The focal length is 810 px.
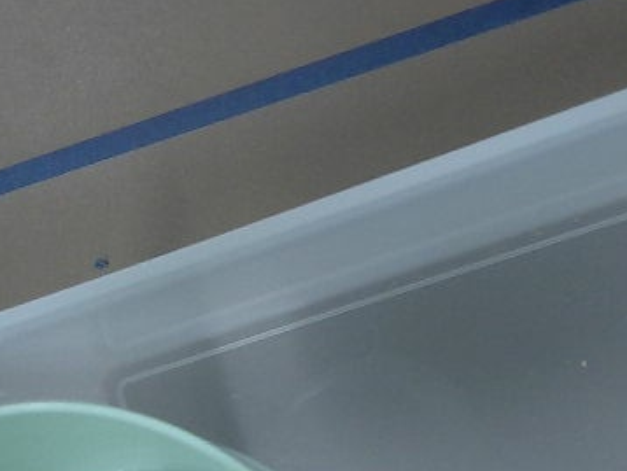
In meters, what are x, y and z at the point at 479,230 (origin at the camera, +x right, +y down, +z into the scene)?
(0.056, -0.002, 0.274)

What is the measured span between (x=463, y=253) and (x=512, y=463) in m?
0.07

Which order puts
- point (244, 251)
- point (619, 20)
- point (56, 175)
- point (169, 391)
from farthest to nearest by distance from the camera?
point (56, 175) → point (169, 391) → point (619, 20) → point (244, 251)

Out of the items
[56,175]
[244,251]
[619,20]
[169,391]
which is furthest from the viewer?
[56,175]

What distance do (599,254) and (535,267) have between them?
21 millimetres

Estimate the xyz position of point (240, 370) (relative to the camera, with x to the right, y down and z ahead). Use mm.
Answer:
(-26, 48, 288)

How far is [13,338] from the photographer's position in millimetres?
213

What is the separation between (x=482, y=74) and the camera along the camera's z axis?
28.0cm

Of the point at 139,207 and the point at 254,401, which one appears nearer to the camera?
the point at 254,401

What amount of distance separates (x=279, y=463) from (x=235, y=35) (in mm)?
156

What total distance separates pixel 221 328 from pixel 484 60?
5.16 inches

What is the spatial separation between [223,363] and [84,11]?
14.7 cm

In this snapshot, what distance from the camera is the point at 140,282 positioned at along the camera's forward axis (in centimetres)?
19.2

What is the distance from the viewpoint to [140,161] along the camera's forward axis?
1.010 feet

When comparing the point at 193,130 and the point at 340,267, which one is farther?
the point at 193,130

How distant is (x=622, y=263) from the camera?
26.1cm

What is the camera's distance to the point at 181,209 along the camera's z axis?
30.2cm

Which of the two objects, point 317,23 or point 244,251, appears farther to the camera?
point 317,23

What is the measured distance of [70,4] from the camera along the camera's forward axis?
323mm

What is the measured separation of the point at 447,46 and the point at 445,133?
31mm

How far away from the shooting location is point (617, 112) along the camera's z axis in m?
0.17

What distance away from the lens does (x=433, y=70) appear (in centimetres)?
28.4

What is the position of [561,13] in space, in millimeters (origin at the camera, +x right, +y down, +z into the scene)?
(84, -75, 276)
